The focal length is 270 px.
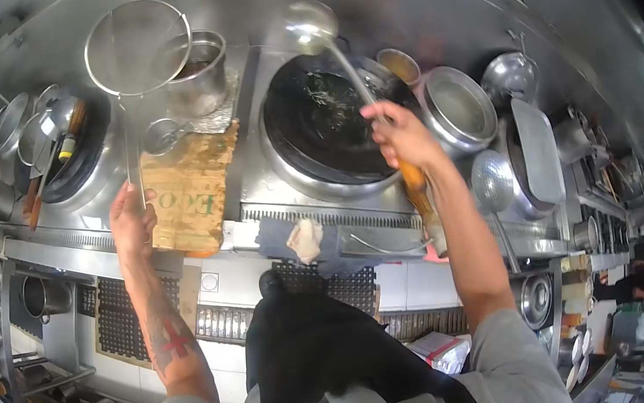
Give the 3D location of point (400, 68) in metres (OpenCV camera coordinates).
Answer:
(0.305, -0.508, 0.896)

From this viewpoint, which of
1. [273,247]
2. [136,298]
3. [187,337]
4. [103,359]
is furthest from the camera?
[103,359]

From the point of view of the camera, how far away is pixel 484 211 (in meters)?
0.855

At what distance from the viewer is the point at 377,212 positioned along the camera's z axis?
87.1 centimetres

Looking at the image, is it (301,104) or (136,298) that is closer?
(136,298)

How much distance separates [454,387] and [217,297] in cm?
136.1

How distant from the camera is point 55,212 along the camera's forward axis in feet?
1.971

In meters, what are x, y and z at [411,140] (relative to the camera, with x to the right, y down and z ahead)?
(0.128, -0.087, 0.356)

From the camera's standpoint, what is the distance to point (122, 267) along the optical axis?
312 mm

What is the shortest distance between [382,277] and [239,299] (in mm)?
829

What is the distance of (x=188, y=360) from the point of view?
0.328 m

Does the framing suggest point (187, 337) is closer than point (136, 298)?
No

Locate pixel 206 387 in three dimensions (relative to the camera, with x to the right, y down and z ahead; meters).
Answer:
(-0.183, 0.303, 0.326)

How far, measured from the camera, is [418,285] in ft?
4.956

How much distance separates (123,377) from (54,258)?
989mm

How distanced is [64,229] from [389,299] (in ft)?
5.464

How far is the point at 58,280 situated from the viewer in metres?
0.952

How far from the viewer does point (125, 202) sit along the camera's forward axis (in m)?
0.336

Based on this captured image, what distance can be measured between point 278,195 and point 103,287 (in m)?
1.449

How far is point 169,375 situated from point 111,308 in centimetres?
147.5

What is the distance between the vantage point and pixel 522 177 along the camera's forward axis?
0.893m

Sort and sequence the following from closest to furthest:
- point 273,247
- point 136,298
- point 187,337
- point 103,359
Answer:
point 136,298 < point 187,337 < point 273,247 < point 103,359
